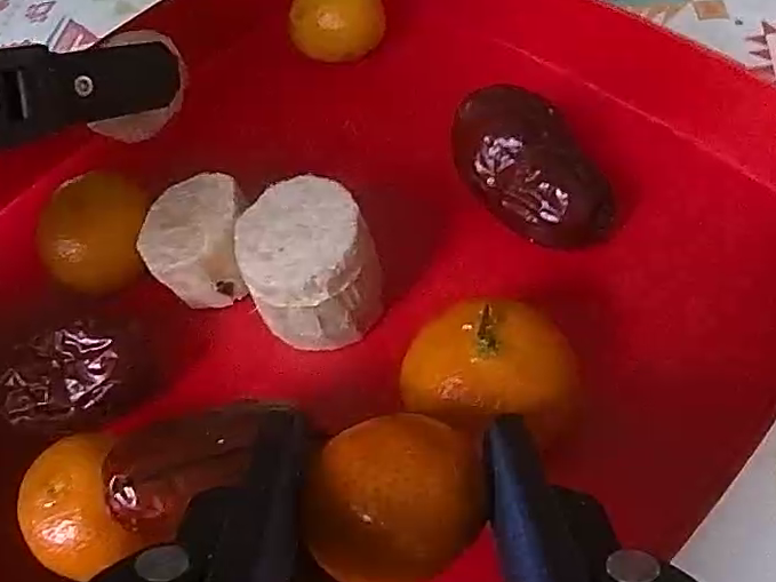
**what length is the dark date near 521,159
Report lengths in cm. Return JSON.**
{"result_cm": 5.0}

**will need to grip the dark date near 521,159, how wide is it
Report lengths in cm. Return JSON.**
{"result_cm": 2.8}

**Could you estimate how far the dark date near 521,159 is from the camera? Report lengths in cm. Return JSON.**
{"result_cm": 16.9}

